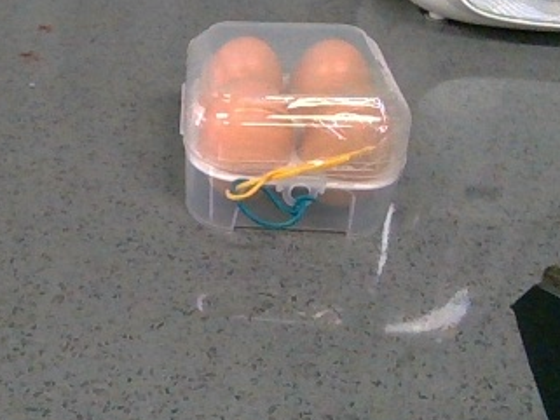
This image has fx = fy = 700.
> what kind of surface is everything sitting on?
It's a shiny grey speckled surface, like a countertop.
> So how far away from us is the surface at (447, 260) in this picture? Measure in cm. Return JSON.
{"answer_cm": 33.1}
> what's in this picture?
A clear plastic container holding brown eggs sits on a speckled grey surface, with yellow and teal loops at its front.
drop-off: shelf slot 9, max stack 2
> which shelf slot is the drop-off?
Slot 9
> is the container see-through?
Yes, it's clear plastic.
> camera to the surface at (459, 312) distance pls
Measure in cm. Return JSON.
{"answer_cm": 30.5}
> What's the range from the camera to the surface at (557, 399)? Measure in cm. Return JSON.
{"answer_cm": 10.1}
